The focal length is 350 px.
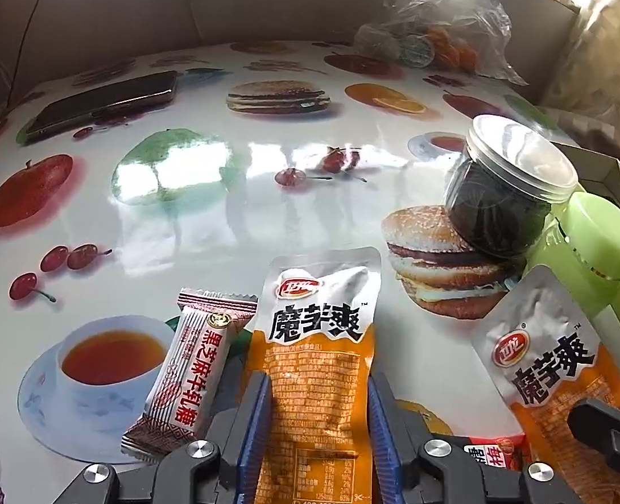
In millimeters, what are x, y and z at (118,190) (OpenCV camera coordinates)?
(-123, -43, 201)

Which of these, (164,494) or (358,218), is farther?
(358,218)

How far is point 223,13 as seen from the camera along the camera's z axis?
0.42 m

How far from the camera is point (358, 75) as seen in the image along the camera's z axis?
1.182ft

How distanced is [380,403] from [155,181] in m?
0.19

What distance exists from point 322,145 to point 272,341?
0.16m

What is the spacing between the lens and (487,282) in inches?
6.81

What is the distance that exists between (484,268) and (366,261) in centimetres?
8.0

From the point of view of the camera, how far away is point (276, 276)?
0.15 metres

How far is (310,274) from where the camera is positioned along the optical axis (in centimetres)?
14.8

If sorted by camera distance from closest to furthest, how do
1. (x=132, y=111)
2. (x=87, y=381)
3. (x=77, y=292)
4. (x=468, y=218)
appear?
(x=87, y=381), (x=77, y=292), (x=468, y=218), (x=132, y=111)

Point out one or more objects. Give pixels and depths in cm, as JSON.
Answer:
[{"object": "sesame nougat bar", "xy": [191, 367], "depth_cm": 11.2}, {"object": "plastic bag", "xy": [442, 36], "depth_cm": 39.0}, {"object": "phone", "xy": [101, 106], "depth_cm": 27.5}, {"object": "fruit-print table", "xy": [203, 208], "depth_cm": 19.2}]

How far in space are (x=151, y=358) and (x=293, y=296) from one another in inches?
2.60

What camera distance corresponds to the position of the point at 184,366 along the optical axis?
11.1 centimetres

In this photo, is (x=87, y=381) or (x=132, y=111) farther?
(x=132, y=111)

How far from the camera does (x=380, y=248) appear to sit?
0.596ft

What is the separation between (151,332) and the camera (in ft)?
0.46

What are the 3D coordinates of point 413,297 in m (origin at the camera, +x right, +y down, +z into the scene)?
(0.050, 0.021, 0.162)
